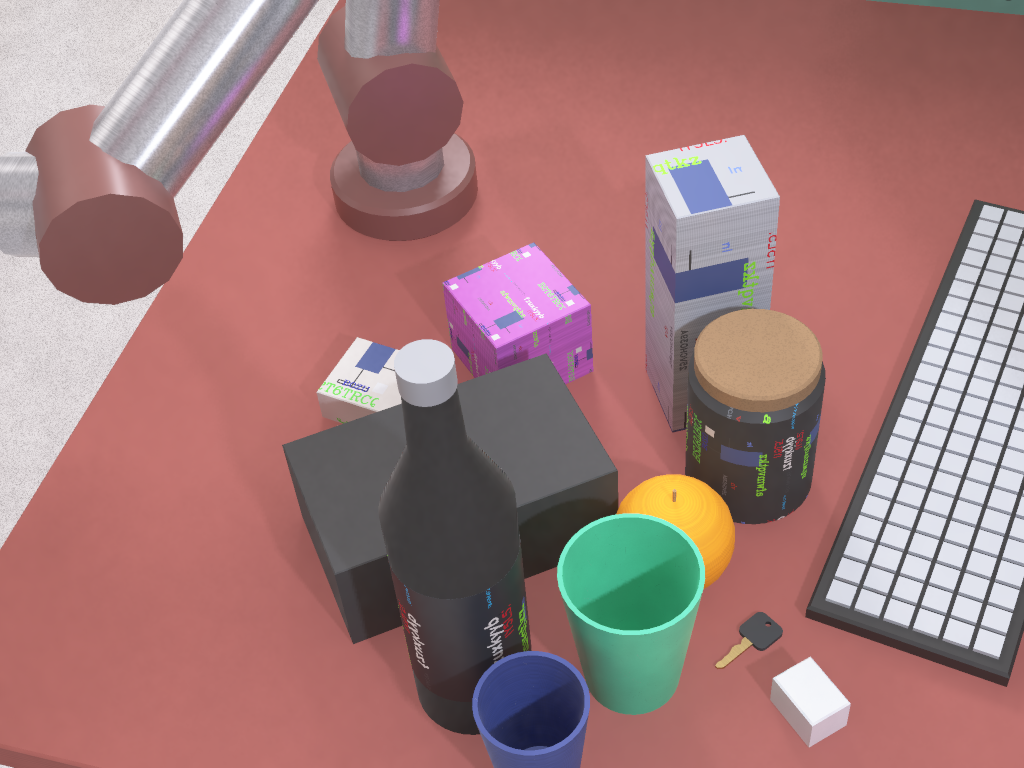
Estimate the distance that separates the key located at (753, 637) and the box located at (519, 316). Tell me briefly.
Roughly 28.4cm in a straight line.

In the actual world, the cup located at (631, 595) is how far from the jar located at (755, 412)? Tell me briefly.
~14.0cm

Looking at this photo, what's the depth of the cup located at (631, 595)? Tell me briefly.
I'd say 93.4cm.

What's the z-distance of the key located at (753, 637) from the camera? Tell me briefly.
95.1cm or so.

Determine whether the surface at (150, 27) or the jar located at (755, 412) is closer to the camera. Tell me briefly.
Closer: the jar located at (755, 412)

